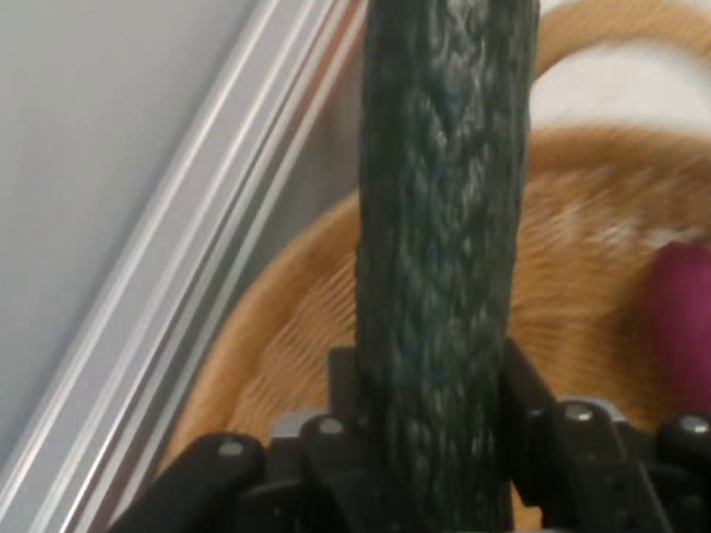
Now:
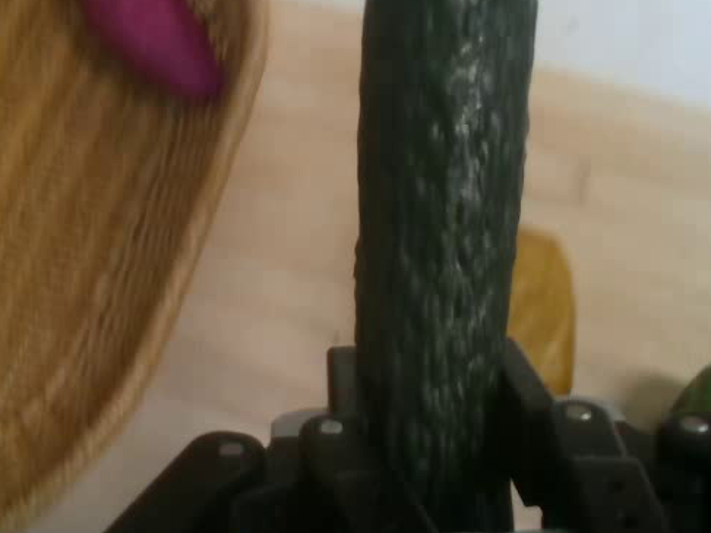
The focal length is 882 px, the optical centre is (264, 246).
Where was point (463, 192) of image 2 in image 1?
moved
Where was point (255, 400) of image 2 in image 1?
out of view
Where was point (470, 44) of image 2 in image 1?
moved
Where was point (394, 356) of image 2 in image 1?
moved
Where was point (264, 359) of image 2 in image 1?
out of view
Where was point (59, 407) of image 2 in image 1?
out of view
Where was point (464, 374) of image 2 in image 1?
moved
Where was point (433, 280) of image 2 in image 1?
moved
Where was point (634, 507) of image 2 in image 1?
on the gripper
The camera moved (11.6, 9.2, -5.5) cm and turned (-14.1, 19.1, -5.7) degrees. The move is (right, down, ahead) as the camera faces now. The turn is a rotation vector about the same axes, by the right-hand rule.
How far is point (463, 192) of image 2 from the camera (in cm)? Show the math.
In image 1: it moved, so can't triangulate
Depth ≈ 14.2 cm
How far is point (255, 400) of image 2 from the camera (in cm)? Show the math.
In image 1: out of view, so can't triangulate
Depth ≈ 37.5 cm
